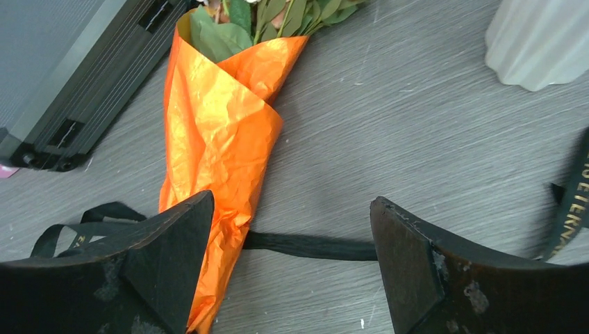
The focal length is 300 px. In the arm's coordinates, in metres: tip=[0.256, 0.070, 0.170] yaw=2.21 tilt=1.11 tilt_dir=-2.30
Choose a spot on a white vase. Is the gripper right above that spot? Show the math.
White vase: pixel (536, 38)
Spot straight below the gripper: (353, 213)
Error right in the picture ~ 0.140 m
Error up in the picture ~ 0.111 m
Picture right, in the arm's axes = (cos(yaw), sin(yaw)) = (cos(2.21), sin(2.21)) = (-0.597, 0.803)
Picture up, in the arm's axes = (-sin(yaw), cos(yaw)) = (-0.803, -0.597)
Move = error right * picture right + error up * picture up = 0.140 * (-0.597, 0.803) + 0.111 * (-0.803, -0.597) = (-0.173, 0.046) m
Target = tip + move = (0.256, 0.070) + (-0.173, 0.046) = (0.083, 0.116) m
Distance to move = sqrt((-0.173)**2 + 0.046**2) = 0.179 m
Lined up (within 0.02 m)? 0.179 >= 0.02, so no
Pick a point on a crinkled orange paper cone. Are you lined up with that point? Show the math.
Crinkled orange paper cone: pixel (224, 123)
Spot straight below the gripper: (353, 213)
Error right in the picture ~ -0.090 m
Error up in the picture ~ 0.073 m
Picture right, in the arm's axes = (cos(yaw), sin(yaw)) = (cos(2.21), sin(2.21)) = (-0.597, 0.803)
Picture up, in the arm's axes = (-sin(yaw), cos(yaw)) = (-0.803, -0.597)
Move = error right * picture right + error up * picture up = -0.090 * (-0.597, 0.803) + 0.073 * (-0.803, -0.597) = (-0.005, -0.116) m
Target = tip + move = (0.256, 0.070) + (-0.005, -0.116) = (0.251, -0.046) m
Distance to move = sqrt((-0.005)**2 + (-0.116)**2) = 0.116 m
Lined up (within 0.02 m)? 0.116 >= 0.02, so no
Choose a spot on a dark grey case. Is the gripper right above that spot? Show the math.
Dark grey case: pixel (85, 46)
Spot straight below the gripper: (353, 213)
Error right in the picture ~ -0.268 m
Error up in the picture ~ 0.178 m
Picture right, in the arm's axes = (cos(yaw), sin(yaw)) = (cos(2.21), sin(2.21)) = (-0.597, 0.803)
Picture up, in the arm's axes = (-sin(yaw), cos(yaw)) = (-0.803, -0.597)
Move = error right * picture right + error up * picture up = -0.268 * (-0.597, 0.803) + 0.178 * (-0.803, -0.597) = (0.017, -0.321) m
Target = tip + move = (0.256, 0.070) + (0.017, -0.321) = (0.273, -0.251) m
Distance to move = sqrt(0.017**2 + (-0.321)**2) = 0.321 m
Lined up (within 0.02 m)? 0.321 >= 0.02, so no
